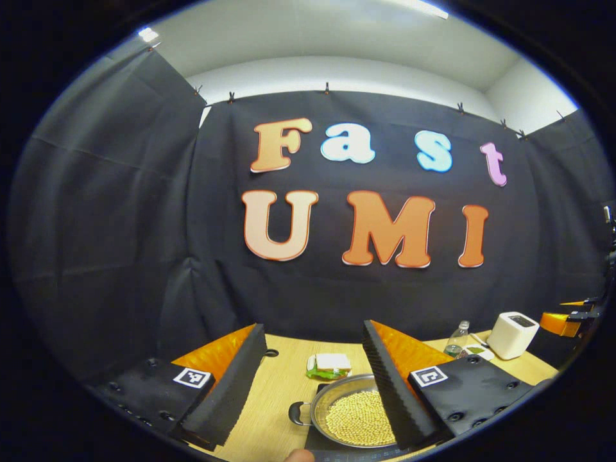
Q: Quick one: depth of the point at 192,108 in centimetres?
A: approximately 75.4cm
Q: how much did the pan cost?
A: can't tell from the photo
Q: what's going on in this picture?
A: a gripper with two dark and orange fingers is over a light wooden table with a pan of small yellowish bits and a few other items, in front of a black curtain with big colourful letters reading "fast umi".
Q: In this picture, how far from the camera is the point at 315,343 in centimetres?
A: approximately 66.4cm
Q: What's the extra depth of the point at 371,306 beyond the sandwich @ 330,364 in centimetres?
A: approximately 23.4cm
